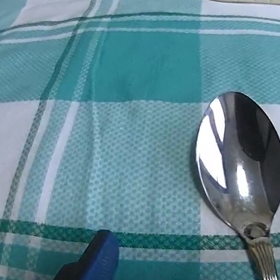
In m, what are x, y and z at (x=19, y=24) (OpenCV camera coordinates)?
(-0.114, -0.103, 0.238)

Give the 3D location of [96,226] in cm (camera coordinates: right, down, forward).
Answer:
(-2.0, 3.7, 12.4)

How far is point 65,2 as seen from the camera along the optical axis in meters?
0.25

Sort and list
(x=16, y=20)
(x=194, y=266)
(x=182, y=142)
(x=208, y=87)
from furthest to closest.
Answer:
(x=16, y=20)
(x=208, y=87)
(x=182, y=142)
(x=194, y=266)

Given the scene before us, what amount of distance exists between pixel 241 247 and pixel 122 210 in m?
0.05

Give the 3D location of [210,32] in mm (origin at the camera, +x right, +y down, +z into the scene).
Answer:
(47, -77, 195)

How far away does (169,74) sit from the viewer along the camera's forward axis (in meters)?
0.17

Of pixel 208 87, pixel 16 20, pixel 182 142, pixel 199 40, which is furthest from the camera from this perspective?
pixel 16 20

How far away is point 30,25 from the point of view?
0.23m

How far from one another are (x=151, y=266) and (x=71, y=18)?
0.20m

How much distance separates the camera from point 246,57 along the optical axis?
17.7cm

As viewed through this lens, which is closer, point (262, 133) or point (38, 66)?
point (262, 133)

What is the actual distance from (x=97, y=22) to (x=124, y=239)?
0.550 feet

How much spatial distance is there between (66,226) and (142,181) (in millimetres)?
41

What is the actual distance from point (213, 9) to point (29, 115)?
0.16 metres

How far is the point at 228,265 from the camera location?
0.349ft

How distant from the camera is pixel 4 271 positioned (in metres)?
0.12

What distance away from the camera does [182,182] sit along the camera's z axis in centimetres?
13.1

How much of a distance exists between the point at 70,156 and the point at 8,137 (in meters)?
0.05

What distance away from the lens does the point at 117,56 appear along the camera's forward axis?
7.44 inches

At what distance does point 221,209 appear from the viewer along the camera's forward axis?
0.12 meters

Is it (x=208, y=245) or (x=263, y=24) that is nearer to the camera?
(x=208, y=245)

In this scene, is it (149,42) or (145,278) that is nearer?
(145,278)
